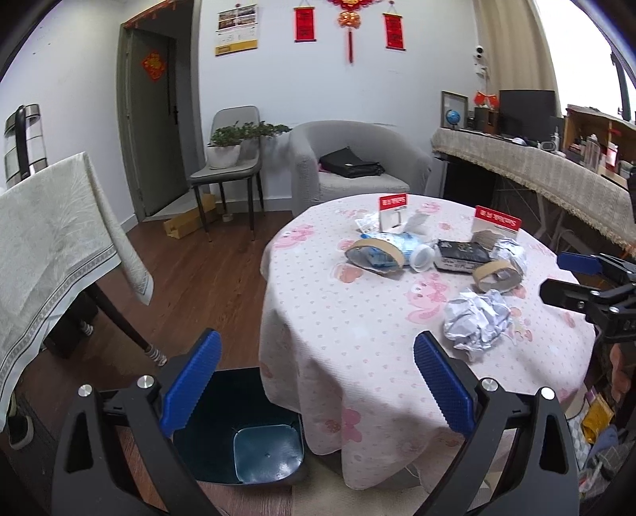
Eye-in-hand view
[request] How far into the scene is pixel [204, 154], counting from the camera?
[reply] The distance between the camera and pixel [204, 154] comes out to 160.0 centimetres.
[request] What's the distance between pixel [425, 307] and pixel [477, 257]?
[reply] Pixel [425, 307] and pixel [477, 257] sit about 10.3 centimetres from each other.
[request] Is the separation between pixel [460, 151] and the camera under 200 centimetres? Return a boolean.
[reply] true
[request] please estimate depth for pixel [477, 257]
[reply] Pixel [477, 257] appears at a camera distance of 24.2 centimetres.
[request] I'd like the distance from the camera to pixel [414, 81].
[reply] Pixel [414, 81] has a depth from the camera of 128.0 centimetres.
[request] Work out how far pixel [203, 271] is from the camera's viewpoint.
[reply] The camera depth at pixel [203, 271] is 118.5 centimetres.
